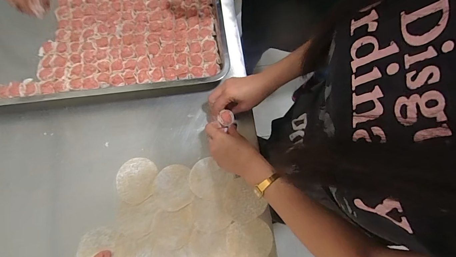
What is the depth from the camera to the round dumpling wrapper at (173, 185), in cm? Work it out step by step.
Opposite edges: (173, 164), (173, 211)
Real size across the line of sight ≈ 9.3 cm
Size in the image = 211 - 164 = 47 px
Focal length ≈ 270 px
Depth = focal length · real size / size in the image = 270 · 9.3 / 47 = 53.4 cm
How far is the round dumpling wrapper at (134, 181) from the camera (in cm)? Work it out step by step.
Opposite edges: (136, 157), (136, 204)
Real size across the line of sight ≈ 9.2 cm
Size in the image = 204 - 157 = 47 px
Depth = focal length · real size / size in the image = 270 · 9.2 / 47 = 52.9 cm
